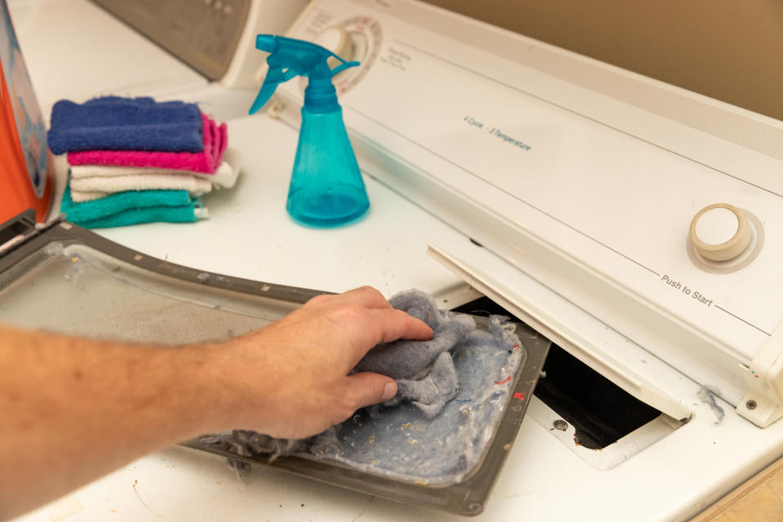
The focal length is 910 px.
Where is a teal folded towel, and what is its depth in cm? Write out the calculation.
Pixel: (133, 209)
Endpoints: (59, 210), (205, 209)
Apparent size = sqrt((205 - 59)^2 + (210 - 209)^2) = 146 px
True size: about 13.8 cm
Distance = focal length * true size / apparent size = 910 * 13.8 / 146 = 86.0 cm
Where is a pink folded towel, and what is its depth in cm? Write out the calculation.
Pixel: (161, 157)
Endpoints: (69, 162), (224, 148)
Apparent size = sqrt((224 - 69)^2 + (162 - 148)^2) = 156 px
True size: about 14.7 cm
Distance = focal length * true size / apparent size = 910 * 14.7 / 156 = 85.8 cm
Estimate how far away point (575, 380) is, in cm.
77.8
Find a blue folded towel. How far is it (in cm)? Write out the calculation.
Pixel: (125, 126)
Endpoints: (51, 124), (203, 126)
Apparent size = sqrt((203 - 51)^2 + (126 - 124)^2) = 152 px
True size: about 14.4 cm
Distance = focal length * true size / apparent size = 910 * 14.4 / 152 = 86.2 cm
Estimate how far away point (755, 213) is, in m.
0.679
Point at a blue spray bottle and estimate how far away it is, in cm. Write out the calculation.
Pixel: (319, 135)
Endpoints: (291, 39), (337, 225)
Apparent size = sqrt((337 - 291)^2 + (225 - 39)^2) = 192 px
True size: about 18.2 cm
Distance = focal length * true size / apparent size = 910 * 18.2 / 192 = 86.3 cm
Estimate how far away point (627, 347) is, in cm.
72.5
